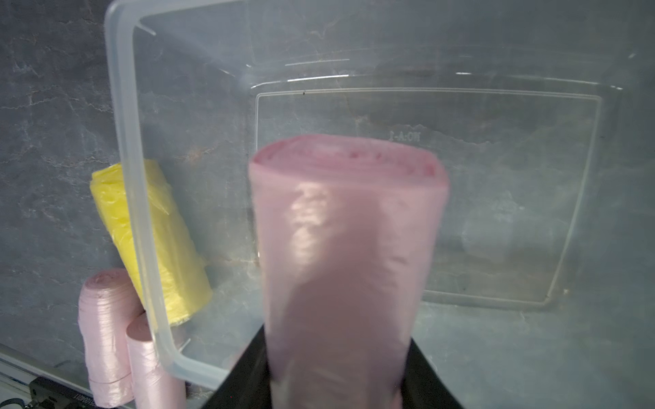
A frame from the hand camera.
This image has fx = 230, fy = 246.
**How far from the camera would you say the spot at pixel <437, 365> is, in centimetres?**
21.3 cm.

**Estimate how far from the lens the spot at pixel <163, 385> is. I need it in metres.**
0.241 m.

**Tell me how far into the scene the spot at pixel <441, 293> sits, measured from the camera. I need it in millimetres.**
198 mm.

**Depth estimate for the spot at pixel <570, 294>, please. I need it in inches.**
7.0 in.

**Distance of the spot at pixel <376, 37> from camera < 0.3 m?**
Yes.

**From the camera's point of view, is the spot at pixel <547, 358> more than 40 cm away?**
No.

